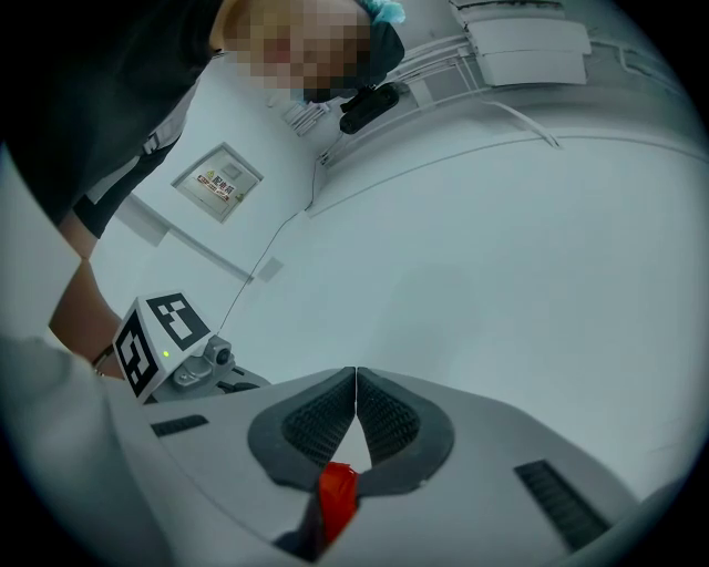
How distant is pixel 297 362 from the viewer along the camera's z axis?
0.590m

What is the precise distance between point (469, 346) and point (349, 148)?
77.66 inches

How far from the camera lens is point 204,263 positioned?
84.4 cm

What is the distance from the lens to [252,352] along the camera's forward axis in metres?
0.820

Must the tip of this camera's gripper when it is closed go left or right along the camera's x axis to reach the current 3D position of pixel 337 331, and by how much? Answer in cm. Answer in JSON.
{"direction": "left", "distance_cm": 6.1}

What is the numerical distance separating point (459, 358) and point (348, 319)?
13.69 inches

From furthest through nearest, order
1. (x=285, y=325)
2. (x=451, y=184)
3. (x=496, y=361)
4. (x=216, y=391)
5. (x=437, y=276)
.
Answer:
(x=285, y=325), (x=451, y=184), (x=437, y=276), (x=496, y=361), (x=216, y=391)

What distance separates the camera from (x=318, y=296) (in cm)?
71.1

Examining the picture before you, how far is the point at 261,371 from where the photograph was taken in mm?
690

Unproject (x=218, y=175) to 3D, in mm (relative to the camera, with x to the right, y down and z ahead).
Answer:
(-1012, -801, 886)

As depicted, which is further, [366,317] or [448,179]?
[448,179]

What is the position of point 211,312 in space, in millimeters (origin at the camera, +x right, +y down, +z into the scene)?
(-927, 177, 859)

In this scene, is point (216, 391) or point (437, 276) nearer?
point (216, 391)

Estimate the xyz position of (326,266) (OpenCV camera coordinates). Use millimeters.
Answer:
(-150, -89, 795)

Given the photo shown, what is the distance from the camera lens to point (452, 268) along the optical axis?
426 millimetres

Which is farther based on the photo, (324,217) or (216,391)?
(324,217)

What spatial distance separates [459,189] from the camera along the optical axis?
1.771ft

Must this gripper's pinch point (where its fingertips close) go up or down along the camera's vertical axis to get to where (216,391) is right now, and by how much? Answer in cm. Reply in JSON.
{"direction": "down", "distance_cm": 5.0}

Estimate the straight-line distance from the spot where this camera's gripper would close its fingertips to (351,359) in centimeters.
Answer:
40.2

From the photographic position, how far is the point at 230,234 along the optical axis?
0.955m

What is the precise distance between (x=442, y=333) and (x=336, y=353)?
32.5 centimetres

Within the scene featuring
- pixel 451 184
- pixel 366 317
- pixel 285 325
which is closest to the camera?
pixel 366 317

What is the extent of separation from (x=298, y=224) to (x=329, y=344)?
105.8 cm

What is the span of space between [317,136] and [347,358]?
2073 millimetres

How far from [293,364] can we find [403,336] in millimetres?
450

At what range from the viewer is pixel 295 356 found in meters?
0.616

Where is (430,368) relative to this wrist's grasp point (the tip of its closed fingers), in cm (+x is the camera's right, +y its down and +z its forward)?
(17.4, 13.8, 23.7)
